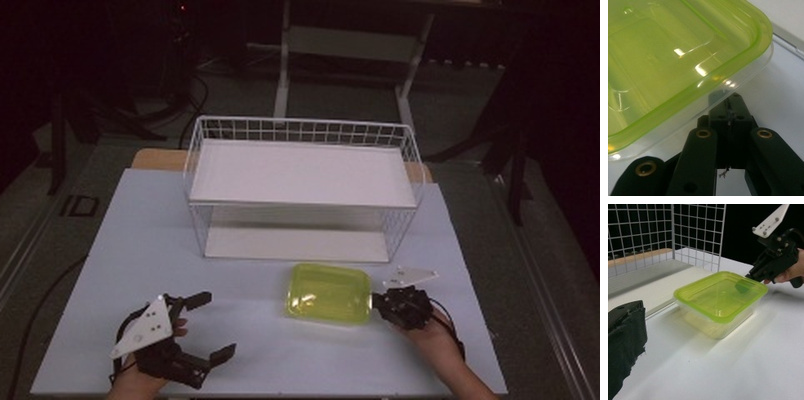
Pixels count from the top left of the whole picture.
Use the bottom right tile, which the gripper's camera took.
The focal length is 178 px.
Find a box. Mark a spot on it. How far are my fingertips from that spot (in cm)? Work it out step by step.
Where the fingertips would meet: at (730, 313), depth ≈ 11.4 cm
Box: at (720, 296), depth ≈ 32.4 cm
Ahead = object depth - fingertip depth = 32.4 - 11.4 = 21.0 cm
Right of the fingertips ≈ -0.2 cm
Down from the fingertips ≈ -1.7 cm
Total distance = sqrt(ahead^2 + right^2 + down^2) = sqrt(21.0^2 + (-0.2)^2 + (-1.7)^2) = 21.1 cm
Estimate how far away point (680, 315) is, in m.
0.314
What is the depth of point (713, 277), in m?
0.347
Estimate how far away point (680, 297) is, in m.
0.281
